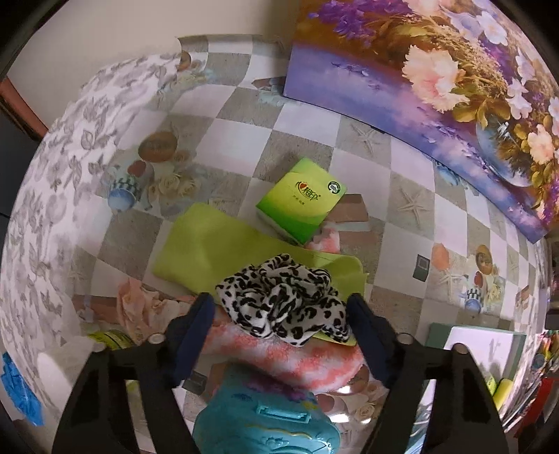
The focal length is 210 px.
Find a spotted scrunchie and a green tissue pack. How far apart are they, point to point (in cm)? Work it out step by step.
Spotted scrunchie: at (284, 298), depth ≈ 9.9 cm
Green tissue pack: at (296, 207), depth ≈ 16.1 cm
Offset across the image ≈ 5.4 cm
Depth offset = 16.1 − 9.9 = 6.2 cm
Straight-line distance = √(offset across the image² + depth offset²) = √(5.4² + 6.2²) = 8.2 cm
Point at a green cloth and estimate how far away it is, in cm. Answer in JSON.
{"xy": [208, 244], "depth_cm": 17.4}
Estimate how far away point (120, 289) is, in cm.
14.7
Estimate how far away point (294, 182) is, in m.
0.17
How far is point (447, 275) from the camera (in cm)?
18.2
